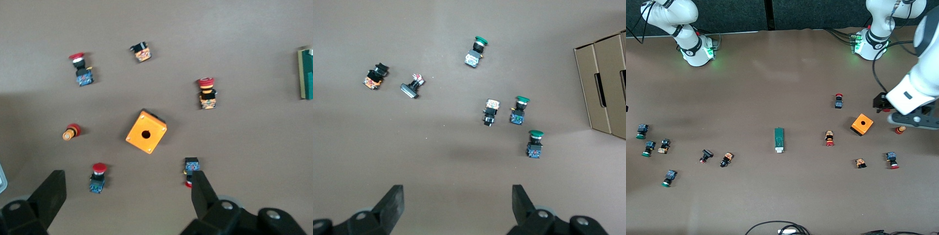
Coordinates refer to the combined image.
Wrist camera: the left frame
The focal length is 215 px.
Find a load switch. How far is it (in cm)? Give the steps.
Pixel: (310, 74)
Edges: (310, 49), (310, 99)
Apparent size = 99 - 49 = 50 px
Actual size: about 12.0 cm
Distance from the camera = focal length * actual size / apparent size = 215 * 12.0 / 50 = 51.6 cm
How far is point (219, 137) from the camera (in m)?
0.574
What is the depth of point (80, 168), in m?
0.613
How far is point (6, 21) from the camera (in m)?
0.532
